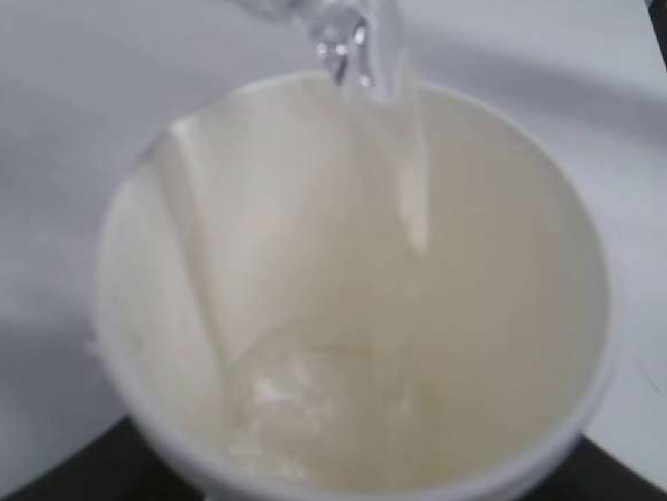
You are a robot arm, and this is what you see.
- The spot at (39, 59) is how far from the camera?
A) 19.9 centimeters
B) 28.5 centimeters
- B
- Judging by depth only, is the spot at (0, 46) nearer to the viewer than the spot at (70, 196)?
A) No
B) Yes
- A
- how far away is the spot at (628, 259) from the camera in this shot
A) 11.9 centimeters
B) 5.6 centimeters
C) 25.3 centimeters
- C
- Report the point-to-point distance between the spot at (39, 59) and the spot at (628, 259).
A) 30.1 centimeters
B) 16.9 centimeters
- A
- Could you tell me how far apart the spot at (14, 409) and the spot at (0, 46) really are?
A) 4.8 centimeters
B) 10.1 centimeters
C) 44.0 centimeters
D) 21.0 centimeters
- D
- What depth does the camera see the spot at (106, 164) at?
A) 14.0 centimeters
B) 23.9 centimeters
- B
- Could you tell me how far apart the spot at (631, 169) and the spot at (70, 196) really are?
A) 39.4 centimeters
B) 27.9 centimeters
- B
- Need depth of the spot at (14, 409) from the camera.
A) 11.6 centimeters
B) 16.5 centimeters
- B
